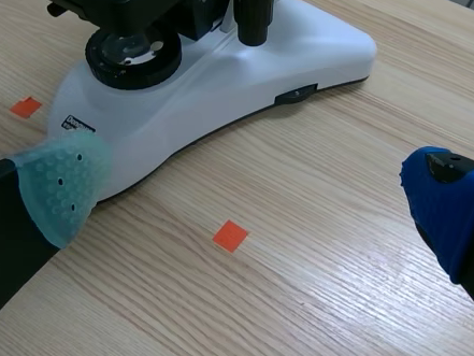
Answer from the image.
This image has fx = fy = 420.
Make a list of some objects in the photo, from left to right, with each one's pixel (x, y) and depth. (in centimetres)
orange tape square: [25, 108]; 35.7 cm
orange tape square: [230, 236]; 30.9 cm

